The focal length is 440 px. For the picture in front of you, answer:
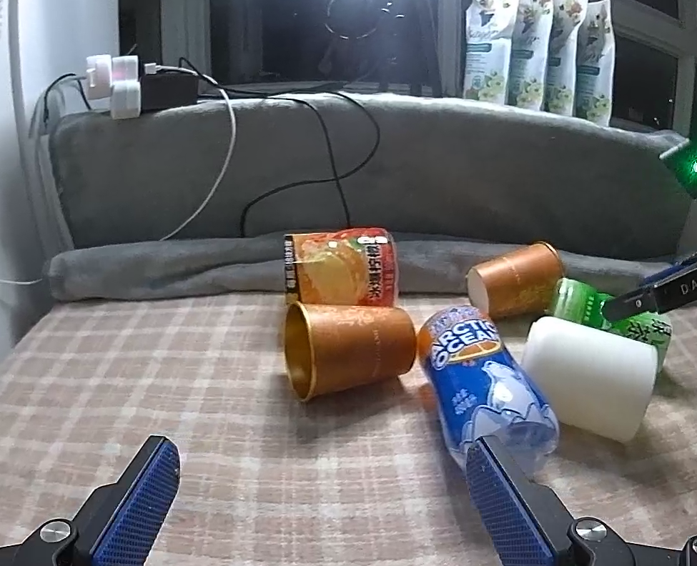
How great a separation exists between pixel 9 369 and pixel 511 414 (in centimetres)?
40.9

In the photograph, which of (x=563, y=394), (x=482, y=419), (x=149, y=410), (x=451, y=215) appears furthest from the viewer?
(x=451, y=215)

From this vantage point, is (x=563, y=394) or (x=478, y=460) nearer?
(x=478, y=460)

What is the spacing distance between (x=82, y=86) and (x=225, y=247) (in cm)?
35.0

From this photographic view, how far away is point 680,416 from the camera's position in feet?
0.908

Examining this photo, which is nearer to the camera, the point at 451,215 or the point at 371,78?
the point at 451,215

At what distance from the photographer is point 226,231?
0.470 meters

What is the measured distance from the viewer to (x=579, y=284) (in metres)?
0.341

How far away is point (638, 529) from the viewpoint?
0.192 meters

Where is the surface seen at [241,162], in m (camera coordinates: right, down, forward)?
(-0.108, -0.126, 0.437)

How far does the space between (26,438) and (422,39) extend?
561mm

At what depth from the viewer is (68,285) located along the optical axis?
0.409m

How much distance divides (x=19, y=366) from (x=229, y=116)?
1.044ft

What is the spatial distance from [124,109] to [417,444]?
414 millimetres

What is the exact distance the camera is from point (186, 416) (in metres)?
0.283

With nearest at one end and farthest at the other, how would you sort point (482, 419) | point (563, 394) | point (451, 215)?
point (482, 419)
point (563, 394)
point (451, 215)

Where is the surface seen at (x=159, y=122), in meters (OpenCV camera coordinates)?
(-0.194, -0.172, 0.411)

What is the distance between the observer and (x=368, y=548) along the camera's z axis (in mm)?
197

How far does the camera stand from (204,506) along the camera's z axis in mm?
215

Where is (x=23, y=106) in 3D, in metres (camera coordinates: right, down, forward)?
(-0.379, -0.224, 0.389)

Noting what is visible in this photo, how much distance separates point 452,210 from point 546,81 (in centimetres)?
32.7

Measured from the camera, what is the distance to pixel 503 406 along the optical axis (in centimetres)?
21.1

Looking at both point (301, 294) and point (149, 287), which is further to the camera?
point (149, 287)
